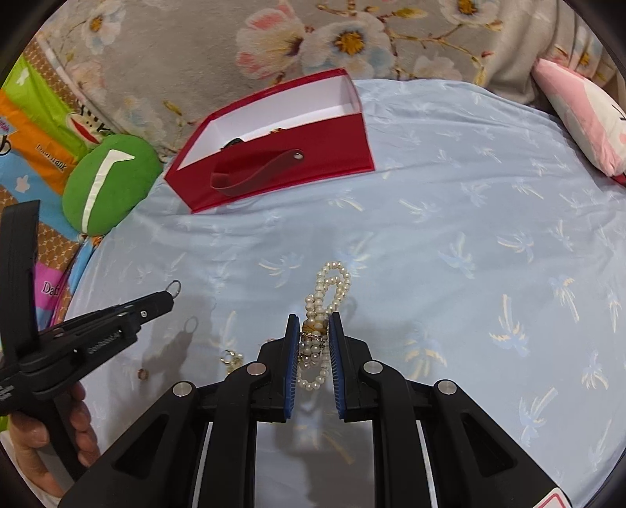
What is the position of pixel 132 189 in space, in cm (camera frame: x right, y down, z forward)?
(-53.9, -21.7, 54.4)

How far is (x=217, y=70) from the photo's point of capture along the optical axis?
40.7 centimetres

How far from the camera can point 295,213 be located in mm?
305

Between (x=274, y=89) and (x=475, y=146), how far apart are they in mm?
406

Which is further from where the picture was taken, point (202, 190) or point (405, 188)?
point (202, 190)

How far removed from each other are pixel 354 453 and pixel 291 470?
52 mm

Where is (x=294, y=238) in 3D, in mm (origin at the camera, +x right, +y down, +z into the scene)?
(-23, -28, 279)

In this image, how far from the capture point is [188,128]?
1.785 feet

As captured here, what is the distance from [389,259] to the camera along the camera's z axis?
0.228m

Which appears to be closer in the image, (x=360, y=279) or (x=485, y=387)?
(x=485, y=387)

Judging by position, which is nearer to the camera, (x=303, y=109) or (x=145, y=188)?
(x=303, y=109)

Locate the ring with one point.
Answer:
(175,288)

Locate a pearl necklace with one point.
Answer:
(329,289)

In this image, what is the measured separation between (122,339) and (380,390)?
5.16 inches

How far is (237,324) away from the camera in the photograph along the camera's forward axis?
0.231 meters

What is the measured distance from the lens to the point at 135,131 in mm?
520

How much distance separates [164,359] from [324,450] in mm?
202

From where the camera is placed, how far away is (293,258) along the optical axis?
10.31 inches

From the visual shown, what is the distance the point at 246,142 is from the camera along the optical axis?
0.284 meters
